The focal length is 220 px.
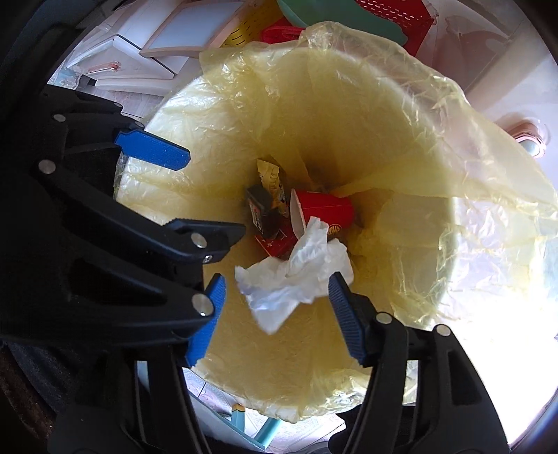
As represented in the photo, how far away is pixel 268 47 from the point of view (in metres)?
0.100

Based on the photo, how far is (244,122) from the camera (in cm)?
16.6

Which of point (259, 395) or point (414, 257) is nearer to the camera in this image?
point (414, 257)

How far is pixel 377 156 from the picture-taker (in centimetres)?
12.6

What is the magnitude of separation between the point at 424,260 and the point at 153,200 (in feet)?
0.697

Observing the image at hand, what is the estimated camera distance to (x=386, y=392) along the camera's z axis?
40 millimetres

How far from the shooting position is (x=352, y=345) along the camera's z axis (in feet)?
0.233

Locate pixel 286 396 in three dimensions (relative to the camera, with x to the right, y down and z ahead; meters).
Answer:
(0.005, 0.128, 0.122)

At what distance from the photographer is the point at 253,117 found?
159 millimetres

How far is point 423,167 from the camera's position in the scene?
9.1cm

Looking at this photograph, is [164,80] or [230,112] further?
[164,80]

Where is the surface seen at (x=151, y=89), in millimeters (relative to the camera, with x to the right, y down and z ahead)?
(-318, -335, 385)

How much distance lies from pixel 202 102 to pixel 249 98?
0.035 meters

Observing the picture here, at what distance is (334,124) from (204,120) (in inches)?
4.01

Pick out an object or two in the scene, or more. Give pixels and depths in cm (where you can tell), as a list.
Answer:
- yellow plastic bag [366, 115]: 11.0 cm
- red paper cup [324, 207]
- black packet [262, 213]
- crumpled white tissue [296, 272]

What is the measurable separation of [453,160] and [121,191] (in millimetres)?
225

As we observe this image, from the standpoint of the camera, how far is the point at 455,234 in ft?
0.256

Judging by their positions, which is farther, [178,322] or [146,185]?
[146,185]
